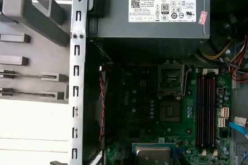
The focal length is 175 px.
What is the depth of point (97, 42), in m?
0.22
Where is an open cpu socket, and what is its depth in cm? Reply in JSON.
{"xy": [169, 111], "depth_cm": 33.6}
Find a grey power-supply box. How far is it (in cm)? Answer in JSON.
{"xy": [150, 10], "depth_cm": 20.0}
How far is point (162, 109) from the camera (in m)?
0.33
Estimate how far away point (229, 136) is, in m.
0.34
